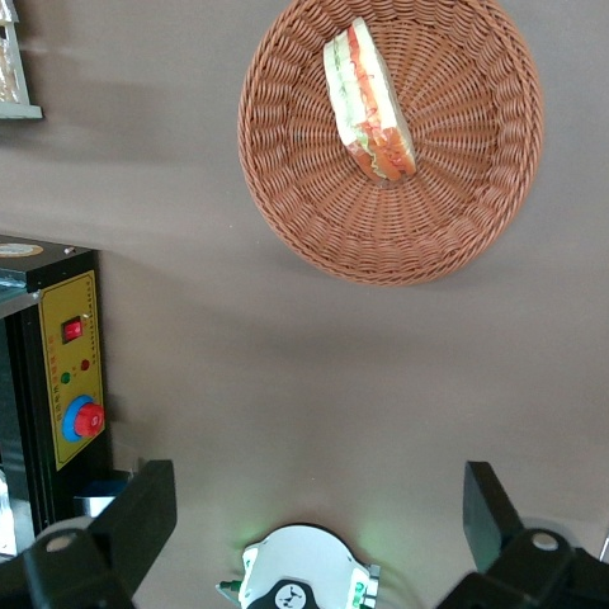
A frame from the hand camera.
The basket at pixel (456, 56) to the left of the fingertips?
No.
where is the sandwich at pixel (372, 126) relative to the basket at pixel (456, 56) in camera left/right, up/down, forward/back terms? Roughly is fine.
8 cm to the left, 10 cm down and 7 cm back.
